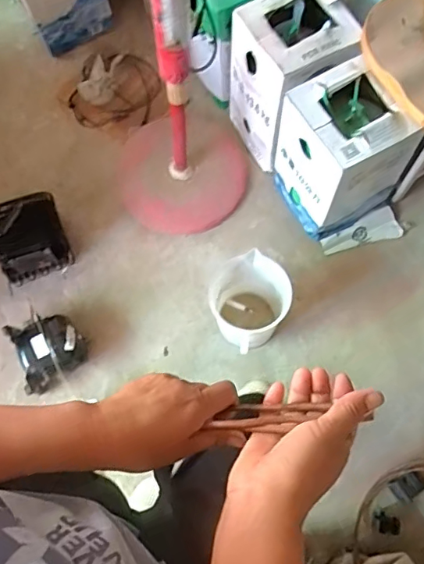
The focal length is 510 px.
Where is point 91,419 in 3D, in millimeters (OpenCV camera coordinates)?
(-93, 106, 392)

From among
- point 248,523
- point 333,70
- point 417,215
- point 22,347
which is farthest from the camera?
point 417,215

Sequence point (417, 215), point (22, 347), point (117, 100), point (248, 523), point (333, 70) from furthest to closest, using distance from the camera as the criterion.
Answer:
point (117, 100)
point (417, 215)
point (22, 347)
point (333, 70)
point (248, 523)

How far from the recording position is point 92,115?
5.409 feet

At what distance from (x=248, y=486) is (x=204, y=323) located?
1.093m

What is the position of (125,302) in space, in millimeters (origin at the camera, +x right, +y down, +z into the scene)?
(-251, 59, 1474)

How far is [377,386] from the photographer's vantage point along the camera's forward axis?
53.14 inches

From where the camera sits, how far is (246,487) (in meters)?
0.347

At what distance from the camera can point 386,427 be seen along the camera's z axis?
130.6 cm

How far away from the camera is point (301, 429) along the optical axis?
0.363m

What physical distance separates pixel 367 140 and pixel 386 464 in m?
0.798

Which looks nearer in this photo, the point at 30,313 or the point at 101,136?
the point at 30,313

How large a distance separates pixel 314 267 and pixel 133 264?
53.1 cm

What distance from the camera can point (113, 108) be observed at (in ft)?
5.392

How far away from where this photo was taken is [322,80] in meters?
1.210

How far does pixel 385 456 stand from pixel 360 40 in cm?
102.4

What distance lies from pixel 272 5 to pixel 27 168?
88.6 centimetres

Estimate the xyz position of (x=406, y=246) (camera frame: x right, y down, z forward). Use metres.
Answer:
(0.563, -0.102, 1.463)

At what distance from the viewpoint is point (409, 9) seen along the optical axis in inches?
46.73

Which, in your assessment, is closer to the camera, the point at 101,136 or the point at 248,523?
the point at 248,523

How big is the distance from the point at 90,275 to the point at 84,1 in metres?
0.900

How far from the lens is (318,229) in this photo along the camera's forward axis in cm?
141.1

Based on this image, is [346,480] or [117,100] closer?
[346,480]
